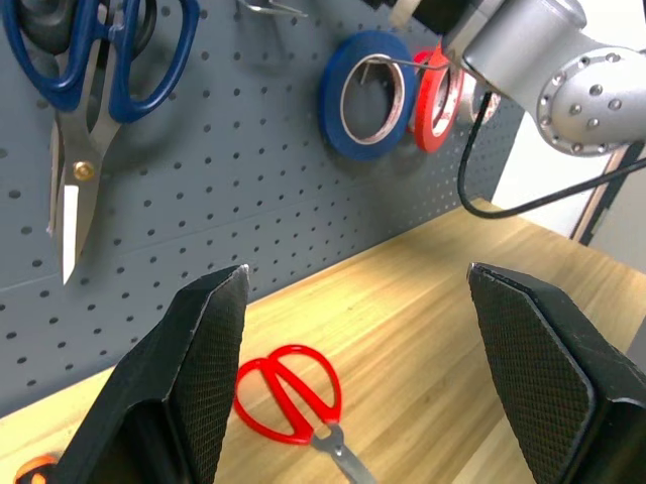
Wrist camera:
From the viewpoint of this photo, the surface at (x=101, y=243) is 27.6 centimetres away.
The range from the camera to the surface at (x=60, y=168) is 21.0 centimetres.
The estimated depth of the surface at (x=165, y=372) from the camera is 6.3 centimetres.
The depth of the surface at (x=421, y=121) is 38.8 centimetres.
